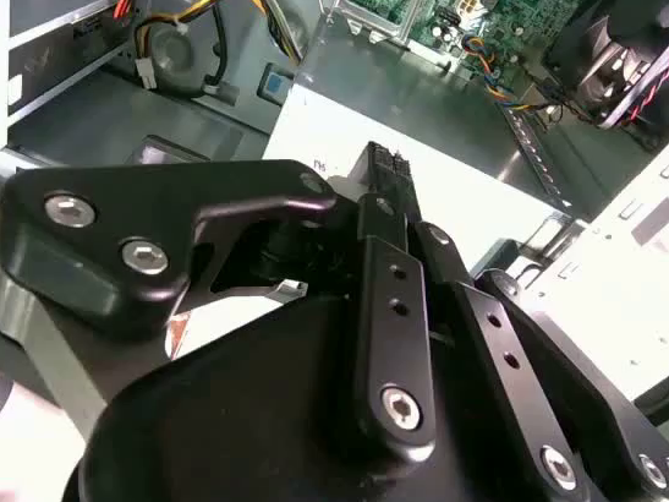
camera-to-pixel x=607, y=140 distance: 23.9 centimeters
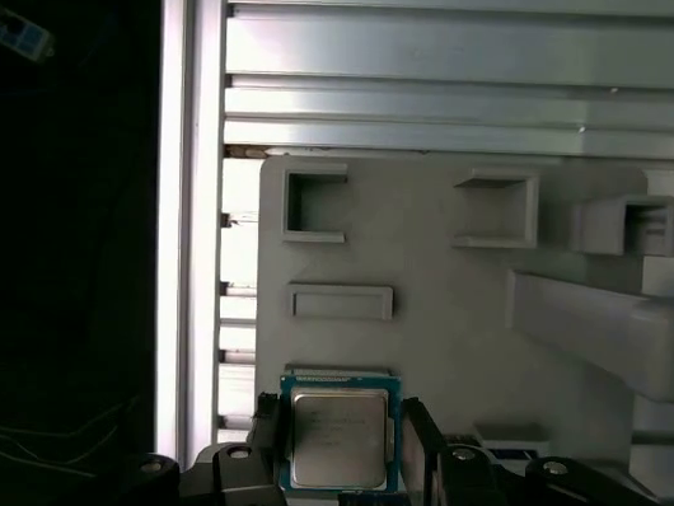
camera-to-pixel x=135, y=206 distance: 111.5 centimeters
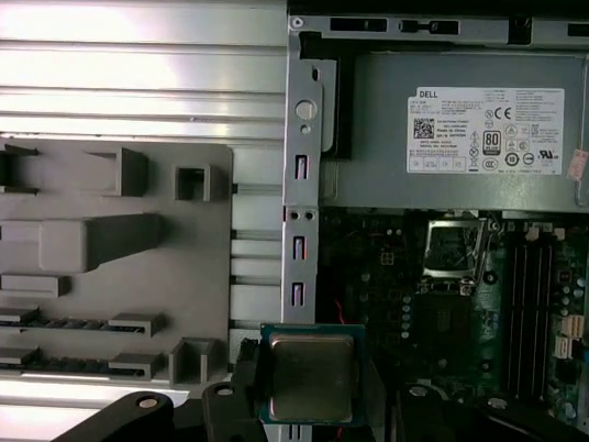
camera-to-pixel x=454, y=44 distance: 20.8 centimeters
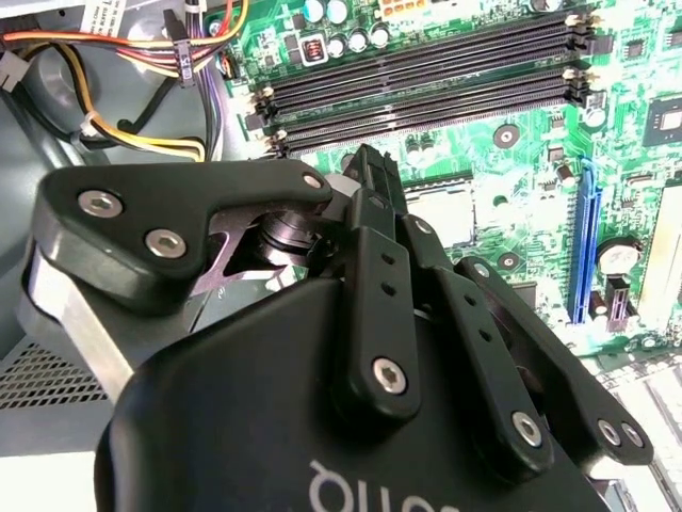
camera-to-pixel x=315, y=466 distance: 5.8 centimeters
